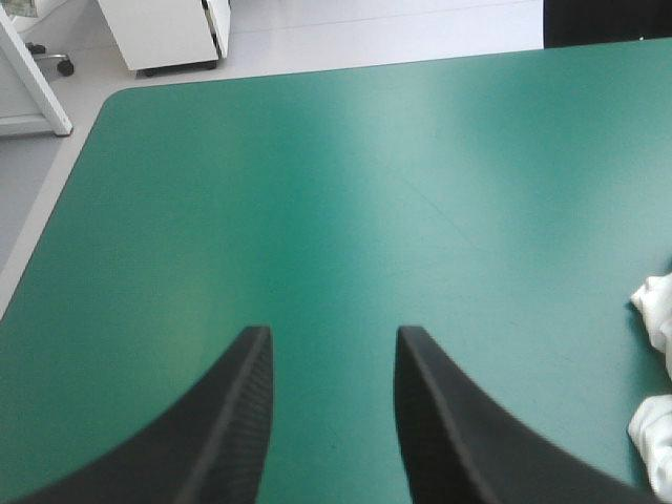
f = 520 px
Prompt: how far away is the T-shirt at pixel (657, 303) from the camera in this shot
1) 0.059 m 2) 0.113 m 3) 0.216 m 4) 0.413 m
Response: 4

Prompt: How far into the scene is point (473, 326), counting from the camera?
1) 0.828 m 2) 0.423 m 3) 0.216 m
Response: 2

Prompt: closest to cam between point (162, 487) and point (40, 118)?
1) point (162, 487) 2) point (40, 118)
Response: 1

Prompt: Please identify which of point (307, 109) and point (146, 71) is nearest the camera.
1) point (307, 109) 2) point (146, 71)
Response: 1

Prompt: How far is point (146, 71) away from the T-shirt at pixel (657, 303)?
1) 0.277 m 2) 0.572 m 3) 1.179 m 4) 2.430 m
Response: 4

Prompt: how far away is point (473, 326) from point (162, 487)
1) 0.549 m 2) 0.390 m 3) 0.277 m 4) 0.197 m
Response: 2

Prompt: Please give distance of point (307, 109) from point (87, 164).
1) 0.267 m 2) 0.088 m 3) 0.153 m 4) 0.050 m
Response: 1

Prompt: How far does the camera sit from point (87, 164)?
1) 0.615 m 2) 0.355 m
Response: 1

